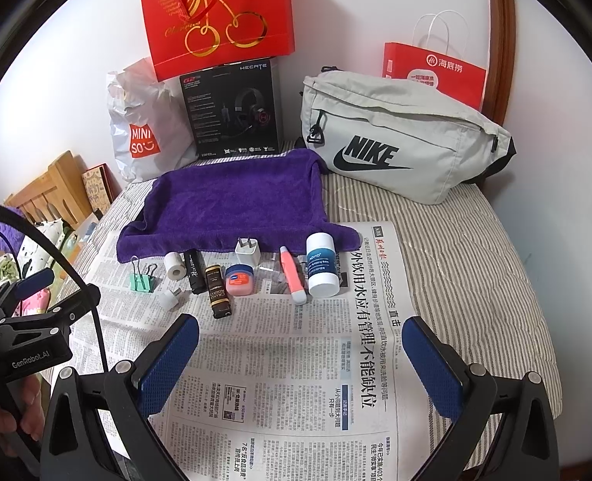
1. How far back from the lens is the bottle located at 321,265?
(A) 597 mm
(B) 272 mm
(B) 272 mm
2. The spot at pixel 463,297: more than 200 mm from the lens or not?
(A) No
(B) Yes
(B) Yes
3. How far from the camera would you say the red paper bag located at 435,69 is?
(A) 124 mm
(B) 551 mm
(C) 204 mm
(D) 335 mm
(D) 335 mm
